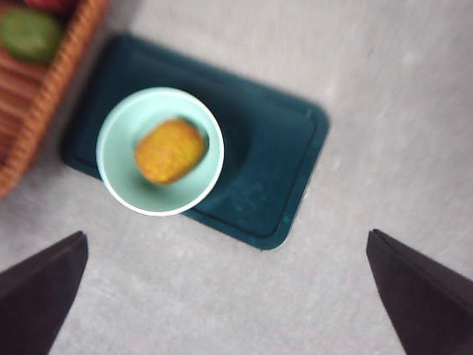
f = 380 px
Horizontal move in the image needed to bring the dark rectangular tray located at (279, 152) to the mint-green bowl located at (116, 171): left.
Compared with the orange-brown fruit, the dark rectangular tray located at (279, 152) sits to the right in the photo.
